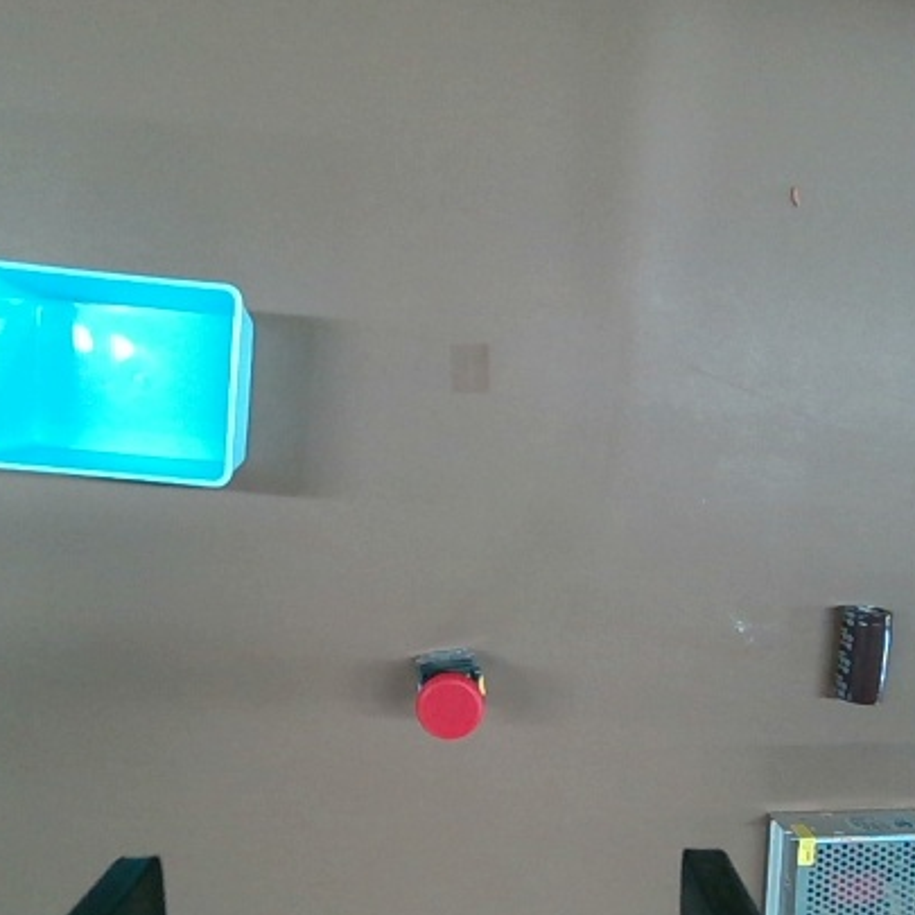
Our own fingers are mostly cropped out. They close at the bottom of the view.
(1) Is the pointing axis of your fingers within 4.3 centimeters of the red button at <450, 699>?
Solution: no
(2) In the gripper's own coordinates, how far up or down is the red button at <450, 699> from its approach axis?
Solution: 56 millimeters down
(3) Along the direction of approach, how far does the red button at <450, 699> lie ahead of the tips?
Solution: about 330 millimeters
